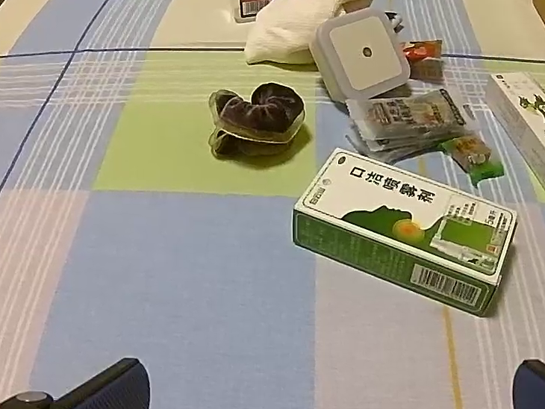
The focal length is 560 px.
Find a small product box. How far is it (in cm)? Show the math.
Position in the image: (411, 230)
Edge pixels: (307, 189), (504, 267)
Span in pixels = √((504 - 307)² + (267 - 189)²) = 212 px
Actual span ≈ 11.5 cm
Distance = focal length · actual span / span in pixels = 560 · 11.5 / 212 = 30.4 cm
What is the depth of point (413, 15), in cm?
50.4
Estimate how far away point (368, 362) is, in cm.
27.9
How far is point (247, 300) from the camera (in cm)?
29.9
